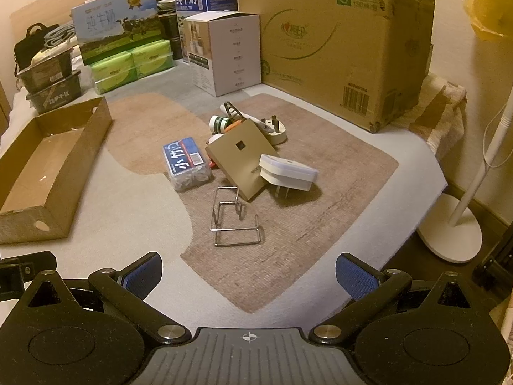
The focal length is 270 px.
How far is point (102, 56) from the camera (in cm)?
66.2
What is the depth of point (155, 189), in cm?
37.5
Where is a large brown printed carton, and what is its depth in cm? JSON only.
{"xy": [331, 51], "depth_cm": 42.5}
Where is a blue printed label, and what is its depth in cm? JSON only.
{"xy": [187, 164], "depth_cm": 36.3}
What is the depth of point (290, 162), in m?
0.324
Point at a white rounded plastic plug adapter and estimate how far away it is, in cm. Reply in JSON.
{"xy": [287, 174], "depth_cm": 30.9}
